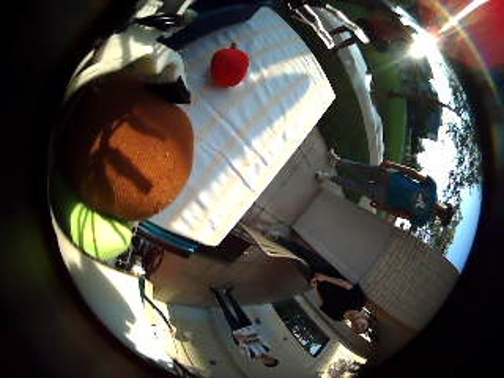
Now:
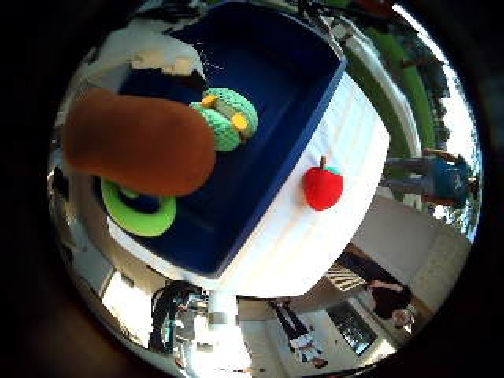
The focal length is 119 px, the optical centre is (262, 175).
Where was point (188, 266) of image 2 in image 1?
moved
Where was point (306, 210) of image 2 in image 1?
[213, 91]
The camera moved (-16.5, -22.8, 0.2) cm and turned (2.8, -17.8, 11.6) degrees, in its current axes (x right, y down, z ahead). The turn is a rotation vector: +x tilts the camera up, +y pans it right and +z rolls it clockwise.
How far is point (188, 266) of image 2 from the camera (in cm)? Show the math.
Same point in image 1: it moved, so can't triangulate
Estimated depth ~ 11.2 cm
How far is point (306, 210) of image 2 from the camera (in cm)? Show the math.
Same point in image 1: (213, 91)
Lens distortion: too large to triangulate
Estimated depth ~ 24.8 cm
